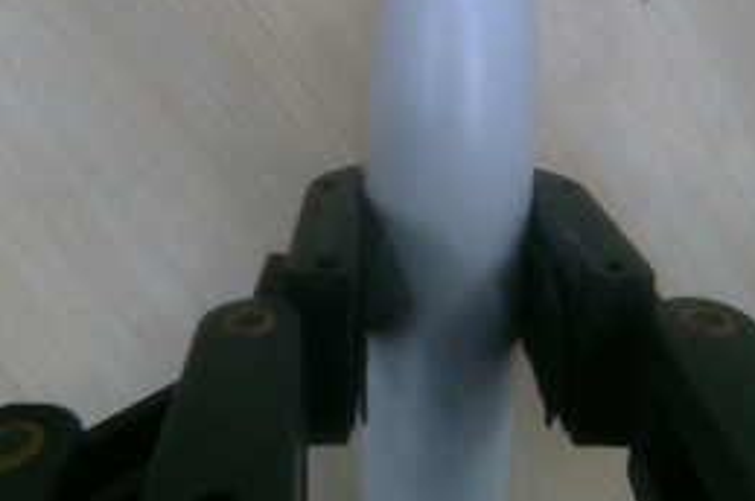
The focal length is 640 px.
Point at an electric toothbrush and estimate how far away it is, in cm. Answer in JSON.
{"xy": [450, 117], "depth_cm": 8.2}
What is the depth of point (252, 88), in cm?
12.0
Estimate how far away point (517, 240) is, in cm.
8.8
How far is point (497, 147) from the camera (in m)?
0.084
